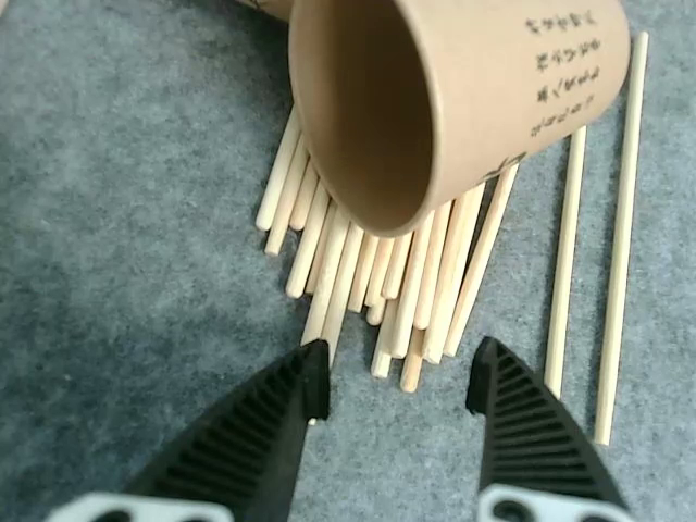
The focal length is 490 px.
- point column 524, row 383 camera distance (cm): 10.8
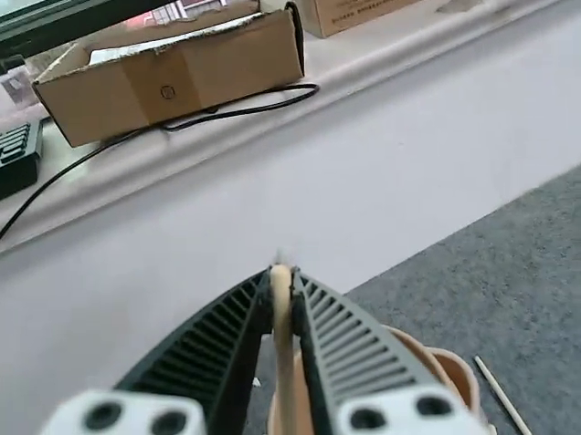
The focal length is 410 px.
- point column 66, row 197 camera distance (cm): 28.5
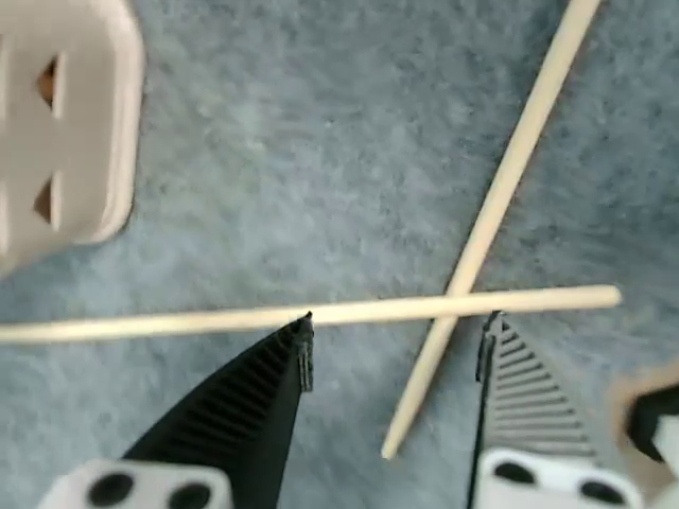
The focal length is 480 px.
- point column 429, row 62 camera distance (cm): 10.8
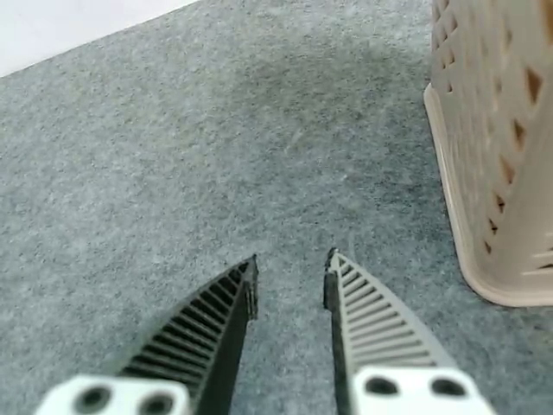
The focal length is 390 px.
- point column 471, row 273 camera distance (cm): 16.6
